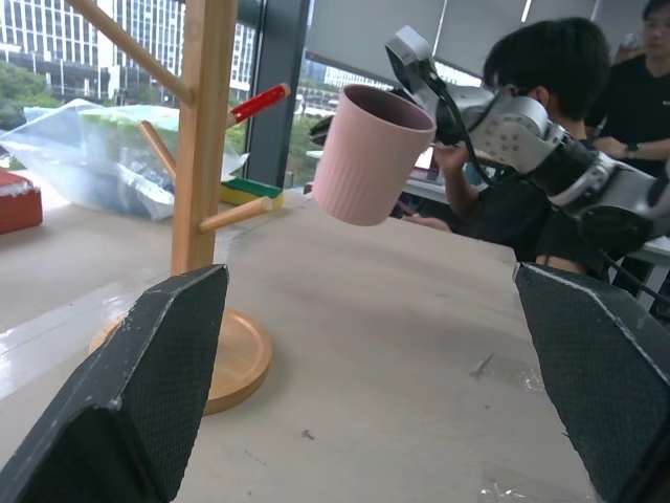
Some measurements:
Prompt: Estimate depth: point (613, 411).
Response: About 67 millimeters from the camera.

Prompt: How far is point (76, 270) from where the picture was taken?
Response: It's about 393 millimeters away.

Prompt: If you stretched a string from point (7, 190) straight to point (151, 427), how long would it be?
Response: It comes to 496 millimeters.

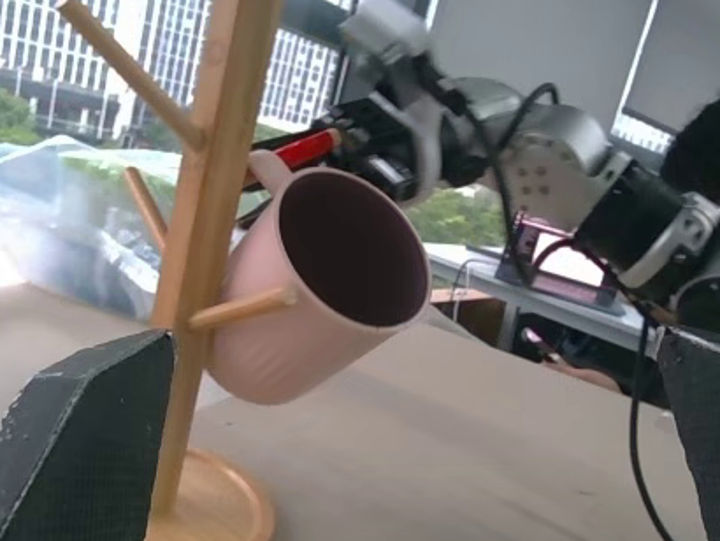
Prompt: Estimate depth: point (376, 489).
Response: About 413 millimeters from the camera.

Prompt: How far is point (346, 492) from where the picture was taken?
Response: It's about 402 millimeters away.

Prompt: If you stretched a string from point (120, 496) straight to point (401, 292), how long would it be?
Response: It comes to 233 millimeters.

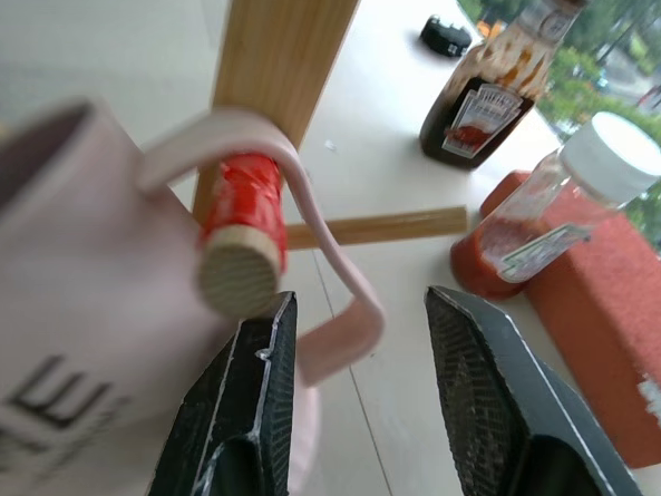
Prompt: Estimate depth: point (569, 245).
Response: About 270 millimeters from the camera.

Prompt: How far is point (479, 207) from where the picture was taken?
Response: It's about 364 millimeters away.

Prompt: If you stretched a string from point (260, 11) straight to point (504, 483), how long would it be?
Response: It comes to 102 millimeters.

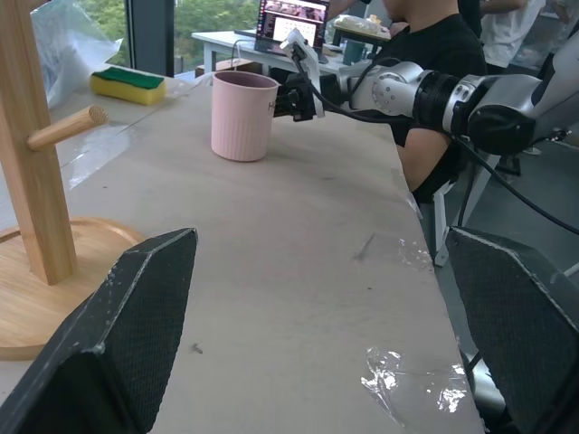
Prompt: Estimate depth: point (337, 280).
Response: About 302 millimeters from the camera.

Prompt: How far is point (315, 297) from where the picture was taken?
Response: It's about 280 millimeters away.

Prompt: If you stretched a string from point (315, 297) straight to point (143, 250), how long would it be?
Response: It comes to 217 millimeters.

